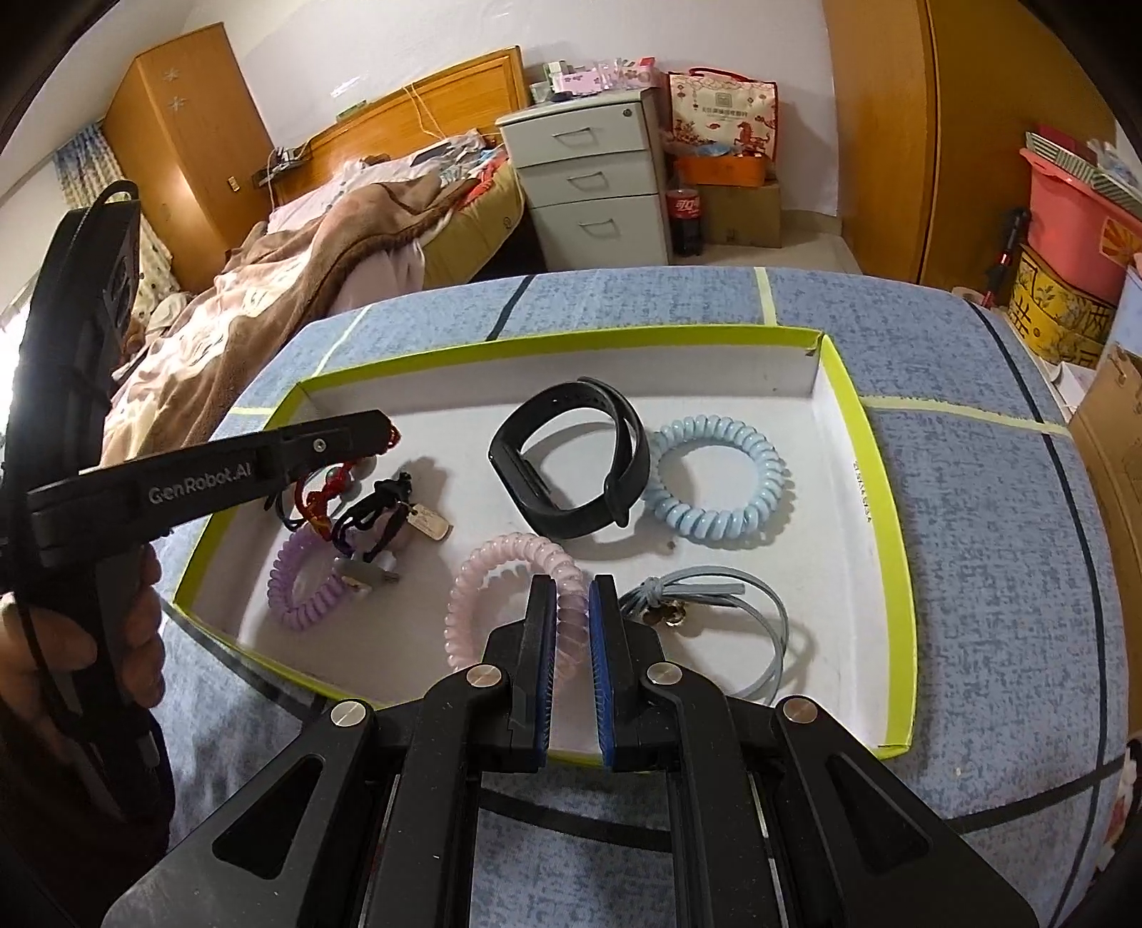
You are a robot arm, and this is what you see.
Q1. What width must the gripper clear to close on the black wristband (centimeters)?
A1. About 5.0 centimetres.

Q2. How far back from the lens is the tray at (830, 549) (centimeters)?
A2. About 12.7 centimetres.

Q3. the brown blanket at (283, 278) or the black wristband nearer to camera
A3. The black wristband.

